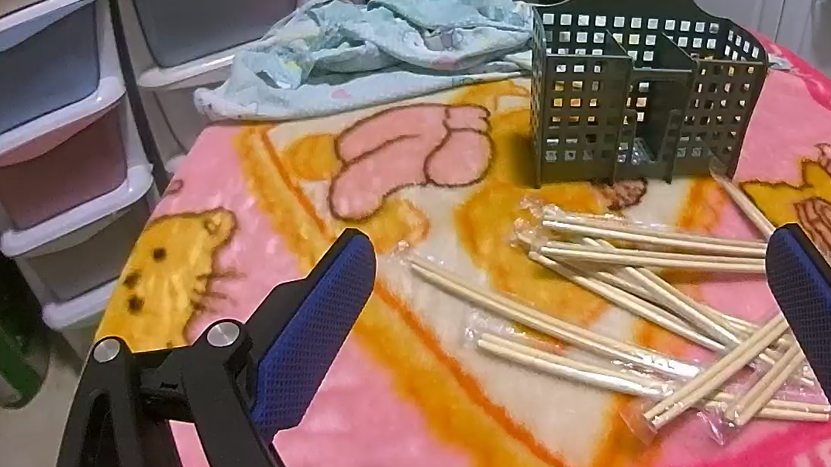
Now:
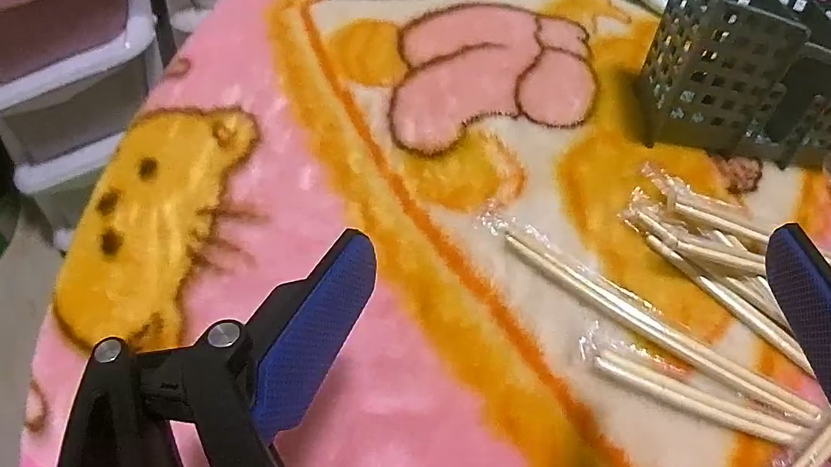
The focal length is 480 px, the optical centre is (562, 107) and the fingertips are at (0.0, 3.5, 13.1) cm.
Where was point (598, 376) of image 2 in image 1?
[483, 354]
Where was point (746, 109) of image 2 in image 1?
[609, 138]
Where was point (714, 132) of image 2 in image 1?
[590, 164]
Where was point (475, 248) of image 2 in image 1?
[389, 275]
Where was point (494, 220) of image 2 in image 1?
[403, 255]
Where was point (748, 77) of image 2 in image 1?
[596, 111]
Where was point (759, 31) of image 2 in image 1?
[593, 71]
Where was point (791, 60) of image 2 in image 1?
[628, 87]
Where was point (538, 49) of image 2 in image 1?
[445, 132]
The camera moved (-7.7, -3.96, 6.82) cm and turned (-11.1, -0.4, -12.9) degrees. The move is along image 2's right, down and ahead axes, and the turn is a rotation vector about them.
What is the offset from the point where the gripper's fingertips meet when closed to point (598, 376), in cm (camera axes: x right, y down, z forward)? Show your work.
Match in image 1: (483, 354)
Lens distortion: large, but it mostly cancels out here
With the camera's turn undone = (483, 354) rotated by (11.1, 0.4, 12.9) degrees = (453, 225)
Disparity in y = 225 - 376 = -151 px
Pixels from centre = 225 - 107 = 118 px
Depth = (focal length · move down - pixels from centre · move ahead) / disparity = (480 · (-3.96) - 118 · 6.82) / (-151) = (-1900.8 - 804.76) / (-151) = -2705.56 / (-151) = 17.9 cm
Right of the camera ≈ 1.5 cm
Down from the camera ≈ 11.4 cm
From the fingertips = (right, down, depth) - fingertips = (1.5, 11.4, 17.9) - (0.0, 3.5, 13.1) = (1.5, 7.9, 4.8) cm
Between the fingers? no
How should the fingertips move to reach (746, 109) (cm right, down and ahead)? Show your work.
Match in image 1: (609, 138)
Lens distortion: too large to triangulate
Depth ≈ 29.1 cm
Right of the camera ≈ 11.8 cm
Down from the camera ≈ 0.2 cm
From the fingertips = (right, down, depth) - fingertips = (11.8, 0.2, 29.1) - (0.0, 3.5, 13.1) = (11.8, -3.3, 16.0) cm
Between the fingers? no
